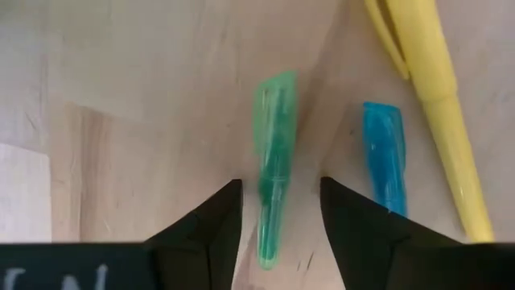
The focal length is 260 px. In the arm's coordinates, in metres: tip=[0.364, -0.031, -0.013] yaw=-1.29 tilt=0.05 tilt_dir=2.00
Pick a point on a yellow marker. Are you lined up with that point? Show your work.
Yellow marker: at (438, 105)
Where the gripper would land: (283, 192)
Offset right in the picture ≈ 0.050 m
Offset up in the picture ≈ 0.040 m
Picture right, in the arm's axes = (cos(yaw), sin(yaw)) = (cos(-1.29), sin(-1.29)) = (0.277, -0.961)
Picture up, in the arm's axes = (-sin(yaw), cos(yaw)) = (0.961, 0.277)
Move = offset right × picture right + offset up × picture up = 0.050 × (0.277, -0.961) + 0.040 × (0.961, 0.277) = (0.052, -0.037) m
Goal = tip + move = (0.364, -0.031) + (0.052, -0.037) = (0.416, -0.068) m
Distance to move = √(0.052² + (-0.037)²) = 0.064 m
Lined up (within 0.02 m)? 0.064 ≥ 0.02, so no
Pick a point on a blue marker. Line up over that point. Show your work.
Blue marker: at (383, 164)
Where the gripper would land: (283, 192)
Offset right in the picture ≈ 0.037 m
Offset up in the picture ≈ 0.016 m
Picture right, in the arm's axes = (cos(yaw), sin(yaw)) = (cos(-1.29), sin(-1.29)) = (0.277, -0.961)
Picture up, in the arm's axes = (-sin(yaw), cos(yaw)) = (0.961, 0.277)
Move = offset right × picture right + offset up × picture up = 0.037 × (0.277, -0.961) + 0.016 × (0.961, 0.277) = (0.026, -0.031) m
Goal = tip + move = (0.364, -0.031) + (0.026, -0.031) = (0.390, -0.062) m
Distance to move = √(0.026² + (-0.031)²) = 0.040 m
Lined up to begin with (within 0.02 m)? 0.040 ≥ 0.02, so no
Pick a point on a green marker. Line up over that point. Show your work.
Green marker: at (272, 164)
Where the gripper would land: (283, 192)
Offset right in the picture ≈ -0.005 m
Offset up in the picture ≈ 0.014 m
Picture right, in the arm's axes = (cos(yaw), sin(yaw)) = (cos(-1.29), sin(-1.29)) = (0.277, -0.961)
Picture up, in the arm's axes = (-sin(yaw), cos(yaw)) = (0.961, 0.277)
Move = offset right × picture right + offset up × picture up = -0.005 × (0.277, -0.961) + 0.014 × (0.961, 0.277) = (0.012, 0.009) m
Goal = tip + move = (0.364, -0.031) + (0.012, 0.009) = (0.376, -0.022) m
Distance to move = √(0.012² + 0.009²) = 0.015 m
Lined up to begin with (within 0.02 m)? 0.015 < 0.02, so yes
